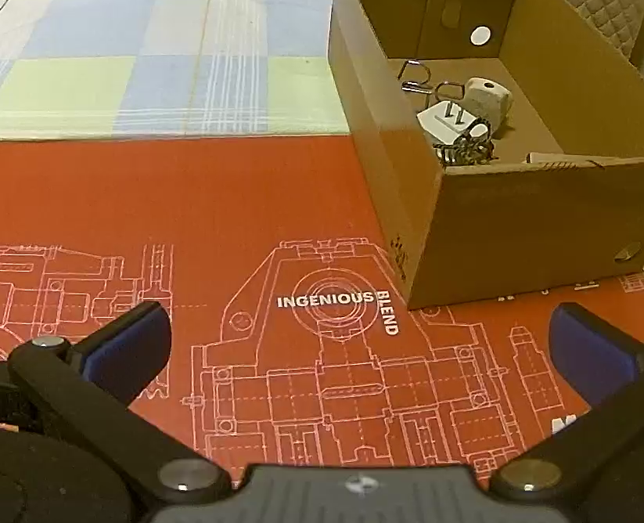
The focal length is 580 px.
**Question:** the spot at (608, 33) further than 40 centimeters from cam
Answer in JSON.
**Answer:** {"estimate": true}

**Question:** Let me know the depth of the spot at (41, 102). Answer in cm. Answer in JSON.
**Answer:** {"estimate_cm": 53.8}

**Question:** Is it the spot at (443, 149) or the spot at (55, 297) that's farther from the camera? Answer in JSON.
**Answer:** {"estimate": "spot at (443, 149)"}

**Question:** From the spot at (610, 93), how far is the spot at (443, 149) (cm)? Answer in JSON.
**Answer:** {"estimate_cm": 16.2}

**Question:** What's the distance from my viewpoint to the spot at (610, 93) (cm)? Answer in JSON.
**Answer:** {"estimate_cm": 45.9}

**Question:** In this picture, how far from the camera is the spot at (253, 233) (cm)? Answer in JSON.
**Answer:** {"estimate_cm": 45.8}

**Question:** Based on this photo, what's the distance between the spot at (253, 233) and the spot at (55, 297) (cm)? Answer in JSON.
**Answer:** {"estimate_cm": 16.2}

